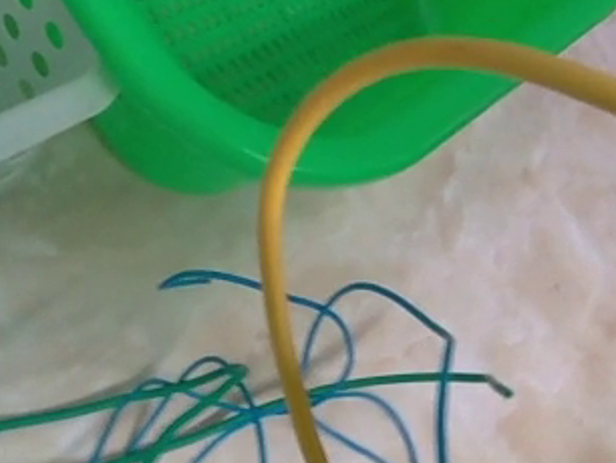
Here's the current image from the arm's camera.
In this image, the depth of pixel (343,272) is roughly 32.1 centimetres.
Taking depth into account, pixel (212,349) and pixel (25,55) are 11.7 centimetres apart.
Pixel (343,272) and pixel (29,347) are 12.3 centimetres apart.
Pixel (572,3) sits 30.5 centimetres from the camera.
Between pixel (222,127) and pixel (226,65), the one more in the foreground is pixel (222,127).
The image puts pixel (212,349) at a depth of 28.3 centimetres.
The z-distance from the camera to pixel (29,347) is 25.4 centimetres.
The distance separating pixel (226,65) and pixel (572,3) is roughly 14.2 centimetres.
